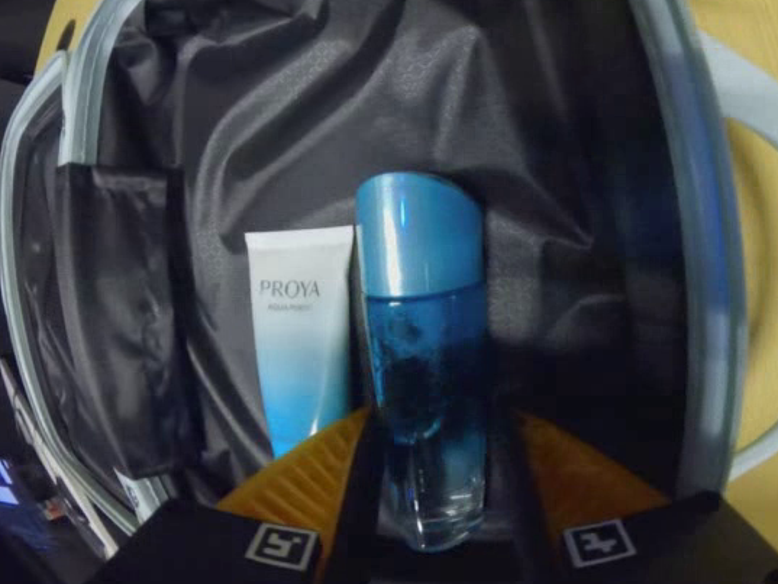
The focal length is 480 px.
What gripper opening do I need for the blue bottle at column 422, row 315 (cm)? Answer: 3.6
How far off is the blue bottle at column 422, row 315 from whoever took this picture (cm)? Answer: 12.6
